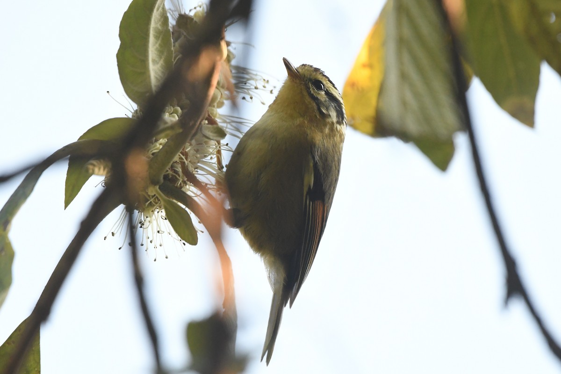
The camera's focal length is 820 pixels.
Input: What is the longest dimension of the bird at pixel (288,182) in cm? No need to be exact.
Output: 10 cm
Input: Compared to 7 cm, is the bird at pixel (288,182) wider? (Y/N)
Output: N
